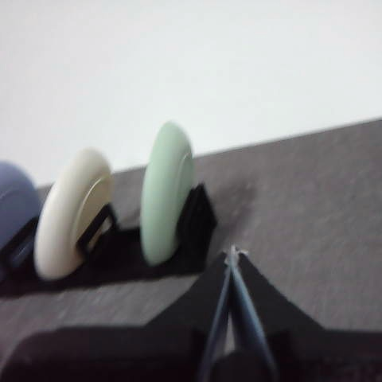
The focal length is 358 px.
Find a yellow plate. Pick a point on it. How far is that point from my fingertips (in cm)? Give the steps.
Where the fingertips would meet: at (235, 259), depth ≈ 13.4 cm
Yellow plate: at (68, 213), depth ≈ 44.3 cm
Ahead = object depth − fingertip depth = 44.3 − 13.4 = 30.9 cm
Right of the fingertips ≈ -20.5 cm
Down from the fingertips ≈ 0.3 cm
Distance = √(ahead² + right² + down²) = √(30.9² + (-20.5)² + 0.3²) = 37.1 cm
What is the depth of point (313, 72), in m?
0.712
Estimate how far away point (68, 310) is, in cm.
49.2
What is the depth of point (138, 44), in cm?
72.4
